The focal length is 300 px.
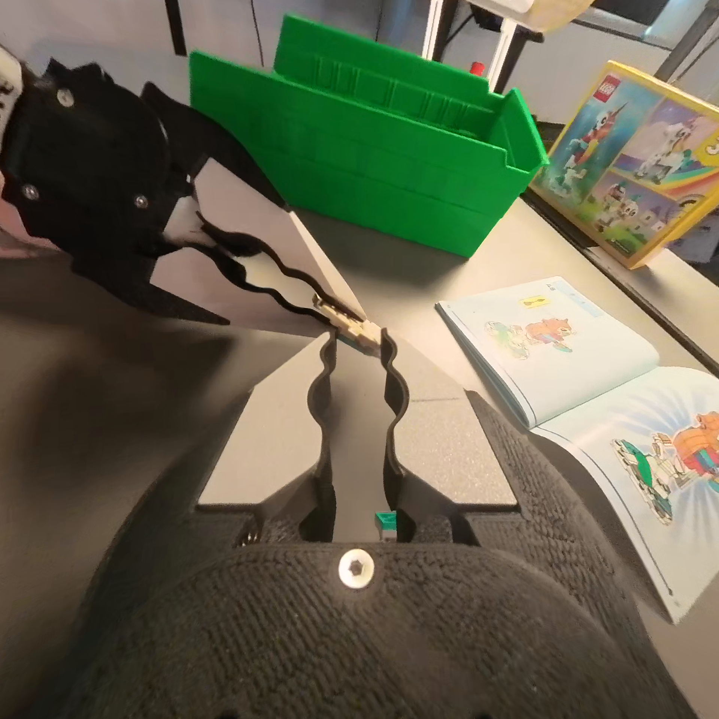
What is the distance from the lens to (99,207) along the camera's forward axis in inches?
5.18

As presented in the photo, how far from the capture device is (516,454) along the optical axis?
75 millimetres

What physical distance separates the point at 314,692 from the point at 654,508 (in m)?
0.238

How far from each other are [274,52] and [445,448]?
306.4 cm

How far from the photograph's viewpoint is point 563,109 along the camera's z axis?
296.5 cm

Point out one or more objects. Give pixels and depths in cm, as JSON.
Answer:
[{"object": "yellow toy box", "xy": [630, 163], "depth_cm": 34.8}, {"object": "grey table", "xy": [408, 264], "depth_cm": 29.7}, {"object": "small cream brick assembly", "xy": [356, 334], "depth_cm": 15.3}, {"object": "green plastic bin", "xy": [369, 155], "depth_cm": 25.3}, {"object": "open instruction booklet", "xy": [583, 369], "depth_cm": 24.7}, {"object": "small teal brick", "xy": [385, 519], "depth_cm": 14.8}]

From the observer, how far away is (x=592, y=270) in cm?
35.7

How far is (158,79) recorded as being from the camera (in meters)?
0.420

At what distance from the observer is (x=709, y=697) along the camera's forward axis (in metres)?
0.149

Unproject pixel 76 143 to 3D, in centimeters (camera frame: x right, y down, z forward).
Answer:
(-11.7, -8.9, 12.4)

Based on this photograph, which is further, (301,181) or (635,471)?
(301,181)

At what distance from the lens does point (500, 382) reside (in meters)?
0.233

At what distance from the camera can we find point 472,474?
0.070 metres

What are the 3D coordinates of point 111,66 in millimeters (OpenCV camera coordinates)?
(-340, -402, 413)

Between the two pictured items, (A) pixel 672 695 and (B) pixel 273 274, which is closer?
(A) pixel 672 695

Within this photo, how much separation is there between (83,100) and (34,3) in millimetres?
2881

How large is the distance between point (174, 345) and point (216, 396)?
0.163 ft

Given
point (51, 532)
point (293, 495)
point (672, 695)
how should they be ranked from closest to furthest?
point (672, 695), point (293, 495), point (51, 532)
